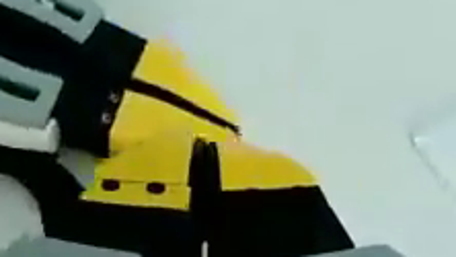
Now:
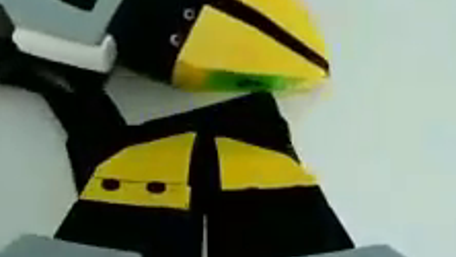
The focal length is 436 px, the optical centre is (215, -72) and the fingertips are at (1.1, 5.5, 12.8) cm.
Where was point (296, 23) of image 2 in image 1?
[206, 99]
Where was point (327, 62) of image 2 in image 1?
[237, 127]
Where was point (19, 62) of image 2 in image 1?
out of view
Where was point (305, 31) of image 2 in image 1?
[214, 105]
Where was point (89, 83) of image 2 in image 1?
[42, 162]
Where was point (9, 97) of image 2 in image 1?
out of view
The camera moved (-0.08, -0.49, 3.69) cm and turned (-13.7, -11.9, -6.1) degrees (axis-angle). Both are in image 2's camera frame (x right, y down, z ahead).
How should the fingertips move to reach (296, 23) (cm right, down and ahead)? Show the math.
Match in image 1: (206, 99)
Lens distortion: too large to triangulate
Estimated depth ≈ 13.6 cm
Right of the camera = (x - centre x) * depth / focal length = (296 - 215) * 13.6 / 436 = 2.5 cm
Down from the camera = (y - centre y) * depth / focal length = (23 - (-72)) * 13.6 / 436 = 3.0 cm
From the fingertips = (right, down, depth) - fingertips = (2.5, 3.0, 13.6) - (1.1, 5.5, 12.8) = (1.4, -2.5, 0.8) cm
Between the fingers? no
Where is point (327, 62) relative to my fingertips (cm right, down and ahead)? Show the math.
Match in image 1: (237, 127)
Lens distortion: too large to triangulate
Estimated depth ≈ 13.5 cm
Right of the camera ≈ 3.7 cm
Down from the camera ≈ 4.4 cm
From the fingertips = (right, down, depth) - fingertips = (3.7, 4.4, 13.5) - (1.1, 5.5, 12.8) = (2.6, -1.1, 0.7) cm
Between the fingers? maybe
